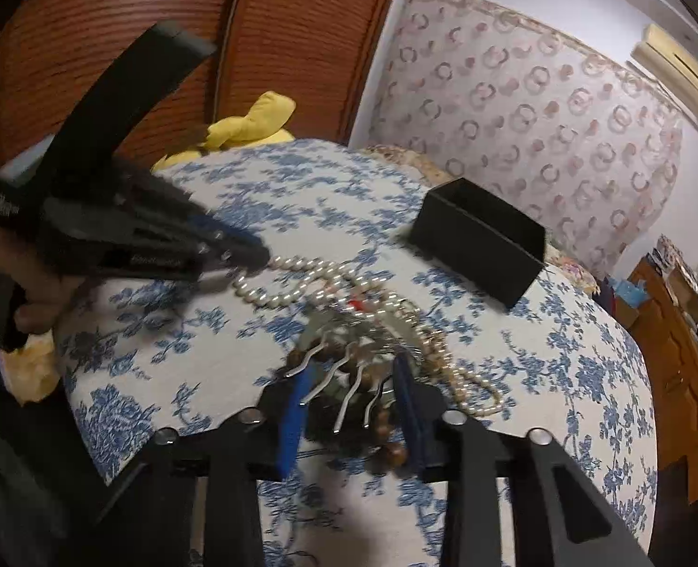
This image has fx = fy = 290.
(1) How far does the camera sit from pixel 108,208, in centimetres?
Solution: It's roughly 8.8 cm from the lens.
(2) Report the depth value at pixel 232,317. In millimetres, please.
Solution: About 171 mm.
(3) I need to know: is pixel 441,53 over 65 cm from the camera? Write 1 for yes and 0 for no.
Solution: 1
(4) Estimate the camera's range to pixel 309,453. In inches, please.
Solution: Close to 4.8 in.
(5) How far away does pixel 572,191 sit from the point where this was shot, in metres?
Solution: 1.503 m or so.
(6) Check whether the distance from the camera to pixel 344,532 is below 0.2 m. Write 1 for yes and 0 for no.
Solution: 1
